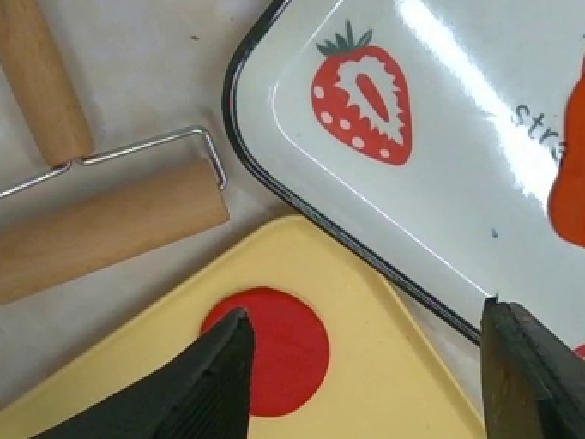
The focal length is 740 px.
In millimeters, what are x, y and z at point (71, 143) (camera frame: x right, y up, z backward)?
(-91, 32, -322)

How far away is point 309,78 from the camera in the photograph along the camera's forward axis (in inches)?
13.55

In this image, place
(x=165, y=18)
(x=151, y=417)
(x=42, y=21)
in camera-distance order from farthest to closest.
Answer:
(x=165, y=18), (x=42, y=21), (x=151, y=417)

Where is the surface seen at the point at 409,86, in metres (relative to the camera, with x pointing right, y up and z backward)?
(0.056, 0.063, -0.351)

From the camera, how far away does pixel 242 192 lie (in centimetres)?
35.5

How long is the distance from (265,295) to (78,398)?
0.098 meters

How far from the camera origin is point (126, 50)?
34.1 centimetres

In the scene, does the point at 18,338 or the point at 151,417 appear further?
the point at 18,338

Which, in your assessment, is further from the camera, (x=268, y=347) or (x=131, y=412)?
(x=268, y=347)

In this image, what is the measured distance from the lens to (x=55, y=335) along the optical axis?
35.3cm

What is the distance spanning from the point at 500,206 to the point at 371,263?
2.95 inches

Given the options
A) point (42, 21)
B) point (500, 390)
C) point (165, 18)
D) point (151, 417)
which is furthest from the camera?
point (165, 18)

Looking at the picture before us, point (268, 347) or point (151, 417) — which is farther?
point (268, 347)

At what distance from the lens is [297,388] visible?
14.23 inches

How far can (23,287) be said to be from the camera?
0.325 meters

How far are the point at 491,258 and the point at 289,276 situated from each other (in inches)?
4.03

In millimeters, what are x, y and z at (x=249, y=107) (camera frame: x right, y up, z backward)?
(-18, 51, -340)

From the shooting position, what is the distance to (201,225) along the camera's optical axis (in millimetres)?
330

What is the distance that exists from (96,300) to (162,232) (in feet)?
0.175

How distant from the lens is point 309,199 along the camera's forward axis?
0.353 meters

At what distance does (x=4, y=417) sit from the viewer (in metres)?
0.354

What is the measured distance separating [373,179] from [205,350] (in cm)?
24.3

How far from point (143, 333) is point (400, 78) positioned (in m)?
0.170
